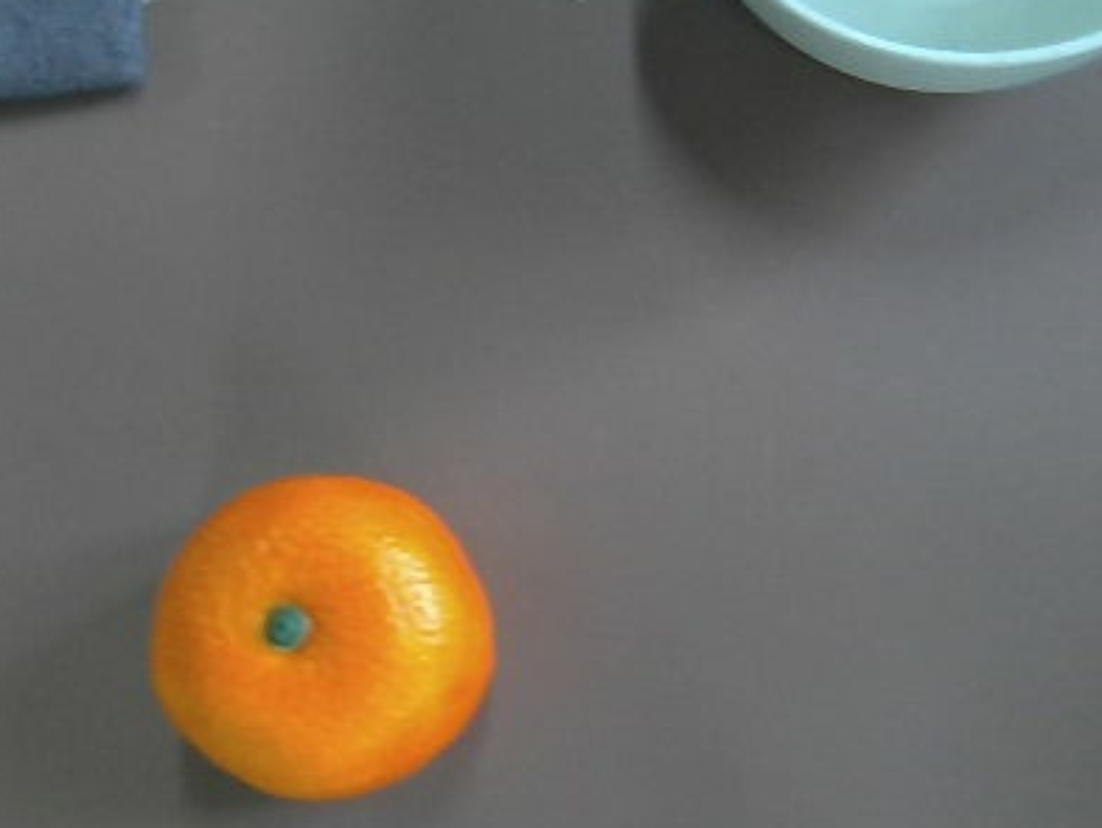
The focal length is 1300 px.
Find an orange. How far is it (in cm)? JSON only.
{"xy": [321, 658], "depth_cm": 26.2}
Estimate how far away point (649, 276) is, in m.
0.326
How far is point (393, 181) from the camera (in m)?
0.336
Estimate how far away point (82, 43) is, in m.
0.338
